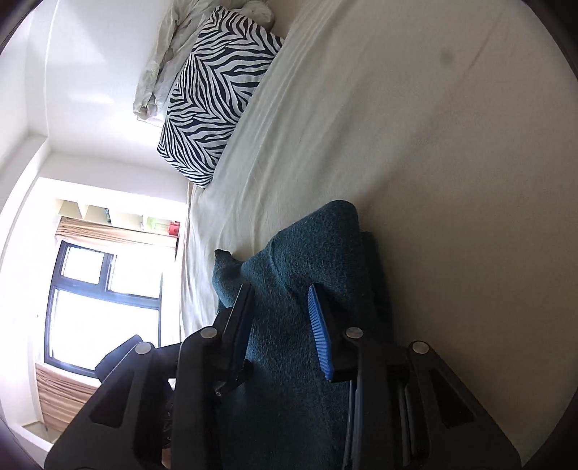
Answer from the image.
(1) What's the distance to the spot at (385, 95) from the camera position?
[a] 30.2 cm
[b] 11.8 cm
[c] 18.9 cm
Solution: [b] 11.8 cm
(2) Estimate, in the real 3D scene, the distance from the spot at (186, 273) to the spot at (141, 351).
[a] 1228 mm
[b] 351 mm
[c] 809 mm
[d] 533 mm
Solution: [c] 809 mm
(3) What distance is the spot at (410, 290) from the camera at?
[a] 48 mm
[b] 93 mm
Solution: [b] 93 mm
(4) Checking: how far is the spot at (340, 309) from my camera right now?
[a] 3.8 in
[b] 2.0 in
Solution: [a] 3.8 in
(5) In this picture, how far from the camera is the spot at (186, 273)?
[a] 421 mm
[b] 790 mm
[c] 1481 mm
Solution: [b] 790 mm
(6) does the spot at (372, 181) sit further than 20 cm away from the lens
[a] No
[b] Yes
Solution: [a] No
